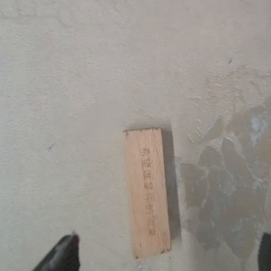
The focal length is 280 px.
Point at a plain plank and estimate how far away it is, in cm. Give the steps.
Pixel: (148, 191)
Edge pixels: (129, 194), (166, 191)
Apparent size = sqrt((166 - 129)**2 + (194 - 191)**2) = 37 px
Real size ~ 2.4 cm
Distance = focal length * real size / apparent size = 280 * 2.4 / 37 = 18.2 cm
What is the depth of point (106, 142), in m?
0.189
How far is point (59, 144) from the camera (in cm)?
18.2
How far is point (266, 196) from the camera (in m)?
0.213
